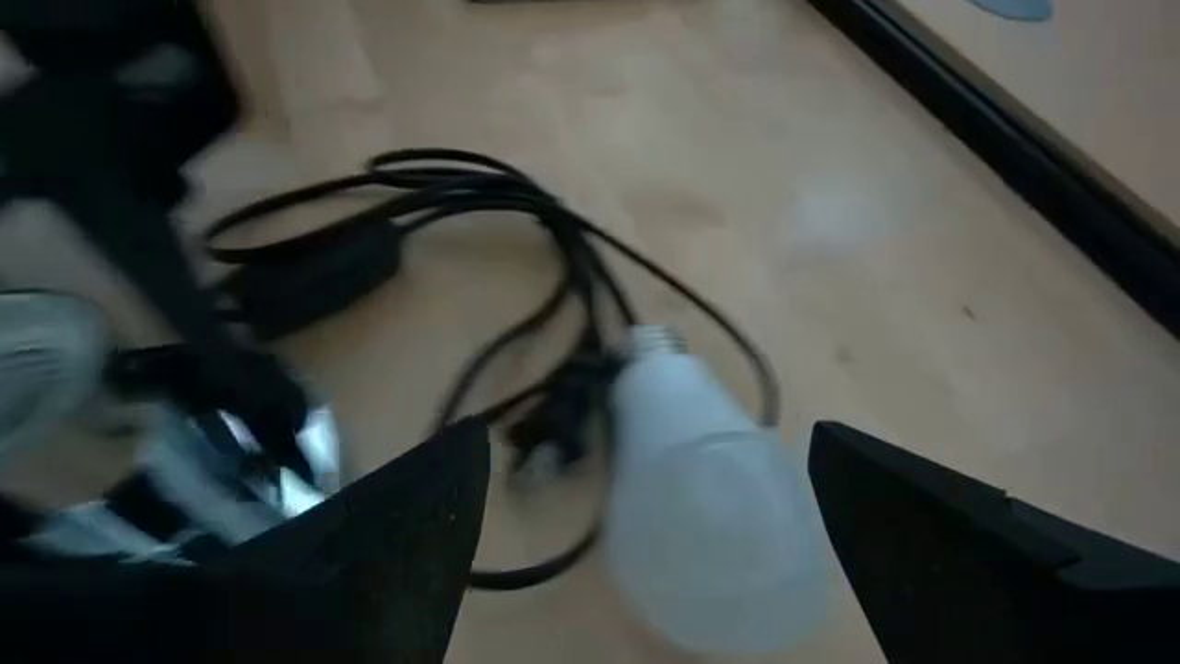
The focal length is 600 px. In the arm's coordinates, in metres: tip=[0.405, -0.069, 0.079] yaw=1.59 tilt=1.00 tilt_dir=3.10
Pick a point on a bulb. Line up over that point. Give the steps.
Bulb: pixel (714, 556)
Spot straight below the gripper: (610, 541)
Gap right in the image ≈ 0.024 m
Gap up in the image ≈ -0.005 m
Image right, in the arm's axes = (cos(yaw), sin(yaw)) = (cos(1.59), sin(1.59)) = (-0.019, 1.000)
Image up, in the arm's axes = (-sin(yaw), cos(yaw)) = (-1.000, -0.019)
Move = gap right × image right + gap up × image up = 0.024 × (-0.019, 1.000) + (-0.005) × (-1.000, -0.019) = (0.005, 0.024) m
Goal = tip + move = (0.405, -0.069) + (0.005, 0.024) = (0.410, -0.045) m
Length of the move = √(0.005² + 0.024²) = 0.025 m
Lined up to begin with (within 0.02 m)? 0.025 ≥ 0.02, so no
